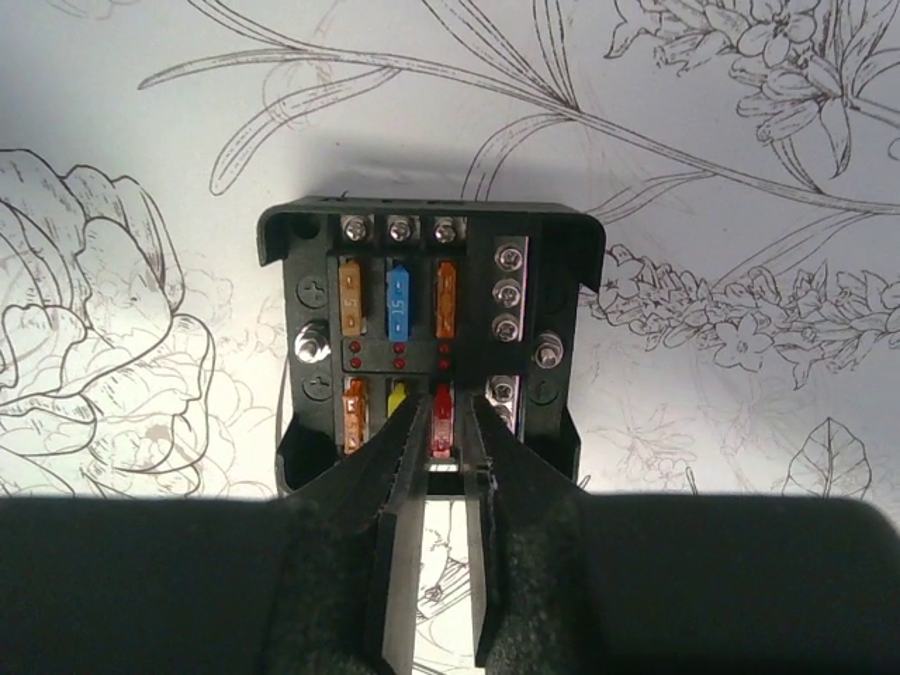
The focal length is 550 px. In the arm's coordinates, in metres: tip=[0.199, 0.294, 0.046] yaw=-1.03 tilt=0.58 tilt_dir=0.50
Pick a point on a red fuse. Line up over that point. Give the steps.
Red fuse: pixel (442, 418)
Spot straight below the gripper: (433, 389)
Error right in the image: about 0.003 m
Error up in the image: about -0.009 m
Image right, in the arm's axes = (cos(yaw), sin(yaw)) = (cos(-1.03), sin(-1.03)) = (0.515, -0.857)
Image up, in the arm's axes = (-sin(yaw), cos(yaw)) = (0.857, 0.515)
Move = error right * image right + error up * image up = 0.003 * (0.515, -0.857) + (-0.009) * (0.857, 0.515) = (-0.006, -0.007) m
Goal = tip + move = (0.199, 0.294) + (-0.006, -0.007) = (0.193, 0.287) m
Distance to move = sqrt((-0.006)^2 + (-0.007)^2) = 0.009 m
Already lined up (within 0.02 m)? 0.009 < 0.02, so yes
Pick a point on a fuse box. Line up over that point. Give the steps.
Fuse box: pixel (429, 345)
Spot straight below the gripper: (433, 389)
Error right in the image: about -0.001 m
Error up in the image: about 0.014 m
Image right, in the arm's axes = (cos(yaw), sin(yaw)) = (cos(-1.03), sin(-1.03)) = (0.515, -0.857)
Image up, in the arm's axes = (-sin(yaw), cos(yaw)) = (0.857, 0.515)
Move = error right * image right + error up * image up = -0.001 * (0.515, -0.857) + 0.014 * (0.857, 0.515) = (0.011, 0.008) m
Goal = tip + move = (0.199, 0.294) + (0.011, 0.008) = (0.210, 0.302) m
Distance to move = sqrt(0.011^2 + 0.008^2) = 0.014 m
Already lined up (within 0.02 m)? 0.014 < 0.02, so yes
